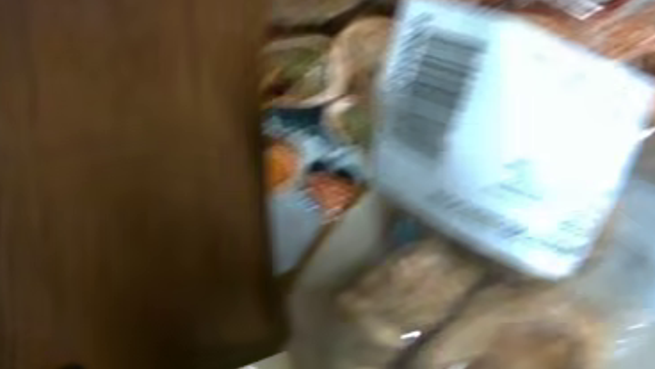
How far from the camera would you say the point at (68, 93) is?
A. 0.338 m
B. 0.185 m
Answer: B
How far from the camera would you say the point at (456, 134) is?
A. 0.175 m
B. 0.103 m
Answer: B
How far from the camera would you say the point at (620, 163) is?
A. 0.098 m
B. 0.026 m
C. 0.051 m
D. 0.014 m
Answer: A
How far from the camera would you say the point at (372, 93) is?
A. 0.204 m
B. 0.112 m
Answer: B
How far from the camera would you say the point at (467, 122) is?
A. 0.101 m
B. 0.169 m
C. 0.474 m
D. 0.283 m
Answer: A
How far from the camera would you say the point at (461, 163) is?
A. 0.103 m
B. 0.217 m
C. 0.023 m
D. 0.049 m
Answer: A
